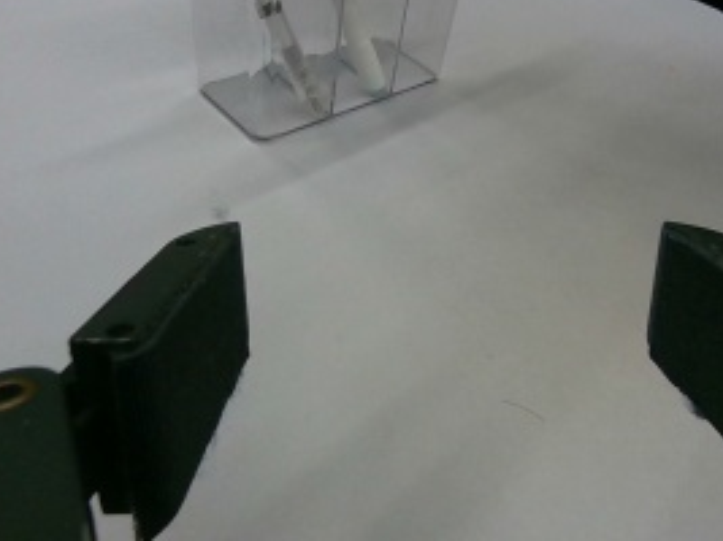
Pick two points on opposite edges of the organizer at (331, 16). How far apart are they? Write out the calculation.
True span ≈ 13.2 cm
Opposite edges: (193, 16), (453, 16)
Span in pixels = 453 − 193 = 260 px
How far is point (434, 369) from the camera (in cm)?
20.1
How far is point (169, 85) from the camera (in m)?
0.302
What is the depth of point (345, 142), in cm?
28.9
